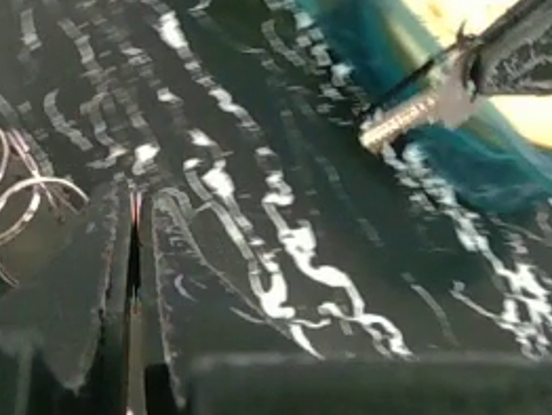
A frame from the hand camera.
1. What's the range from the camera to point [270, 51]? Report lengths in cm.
56.9 cm
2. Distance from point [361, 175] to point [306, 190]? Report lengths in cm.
5.2 cm
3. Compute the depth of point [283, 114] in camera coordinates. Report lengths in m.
0.547 m
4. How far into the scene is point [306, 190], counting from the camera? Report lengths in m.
0.527 m
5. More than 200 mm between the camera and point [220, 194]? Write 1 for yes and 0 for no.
1
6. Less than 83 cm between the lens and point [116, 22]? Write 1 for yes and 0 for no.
1
